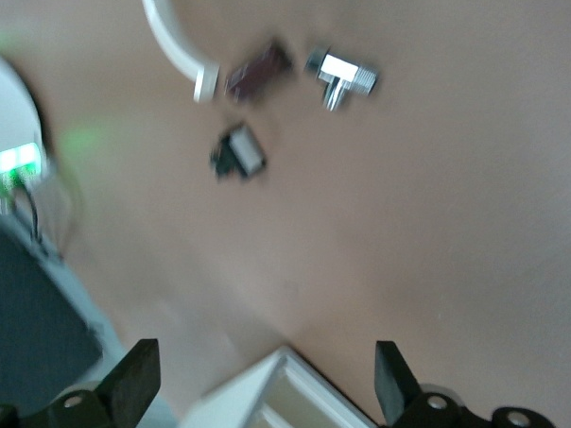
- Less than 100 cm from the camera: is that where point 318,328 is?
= Yep.
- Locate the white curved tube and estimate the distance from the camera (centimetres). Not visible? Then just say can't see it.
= 174,39, 35.5 cm
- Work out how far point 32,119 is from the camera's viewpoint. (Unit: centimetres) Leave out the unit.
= 51.8
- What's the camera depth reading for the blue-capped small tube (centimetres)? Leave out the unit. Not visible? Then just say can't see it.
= can't see it
